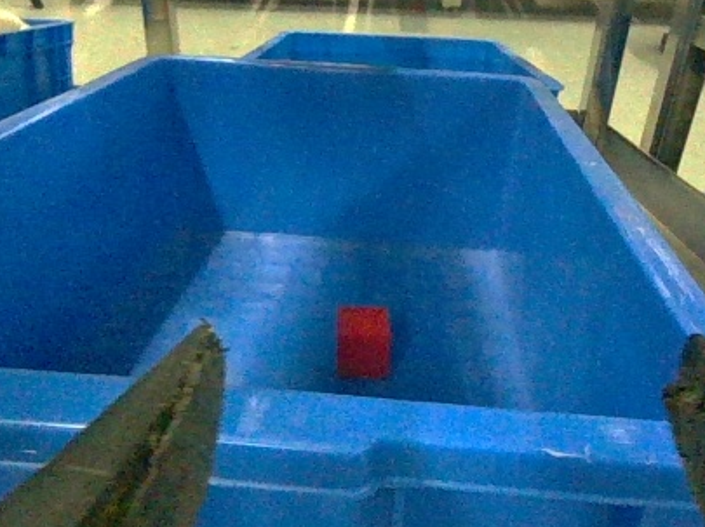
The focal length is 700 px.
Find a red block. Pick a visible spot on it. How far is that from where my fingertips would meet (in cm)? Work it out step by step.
Where the fingertips would meet: pixel (448, 351), depth ≈ 10.1 cm
Red block: pixel (362, 326), depth ≈ 47.1 cm
Forward = object depth - fingertip depth = 47.1 - 10.1 = 37.0 cm
Right of the fingertips ≈ -2.5 cm
Down from the fingertips ≈ 6.7 cm
Straight-line distance = √(forward² + right² + down²) = √(37.0² + (-2.5)² + 6.7²) = 37.7 cm
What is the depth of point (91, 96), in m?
0.495
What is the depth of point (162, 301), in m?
0.552
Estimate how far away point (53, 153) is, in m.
0.442
